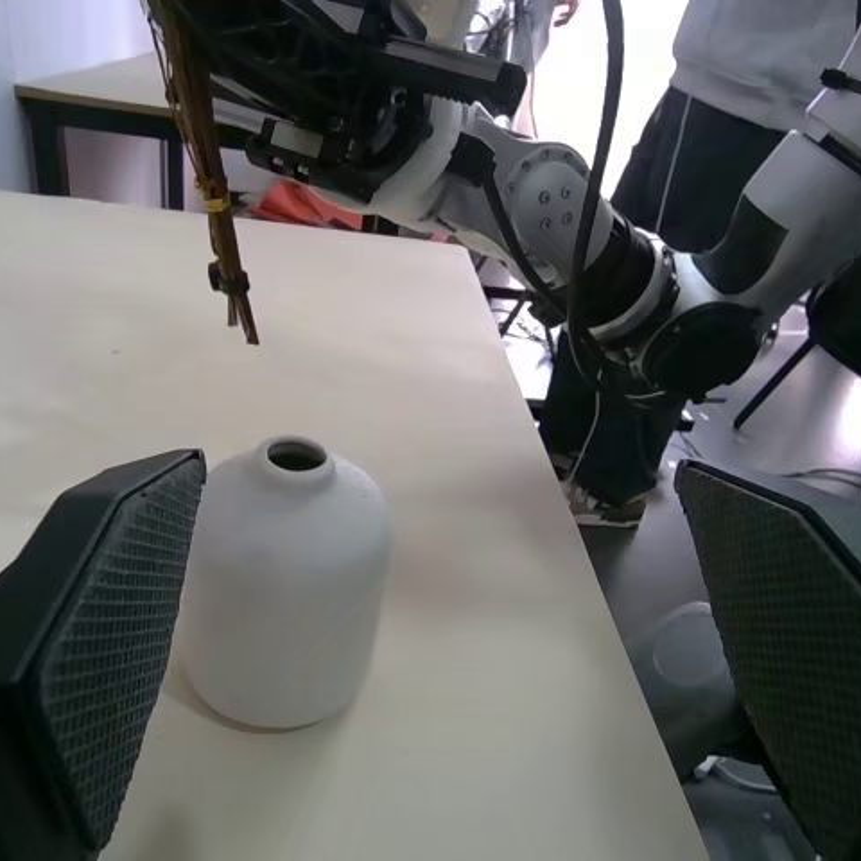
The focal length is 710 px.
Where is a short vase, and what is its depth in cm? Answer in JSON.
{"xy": [286, 583], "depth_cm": 21.3}
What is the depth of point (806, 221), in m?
0.347
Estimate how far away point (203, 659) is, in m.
0.231
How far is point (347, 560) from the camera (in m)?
0.216
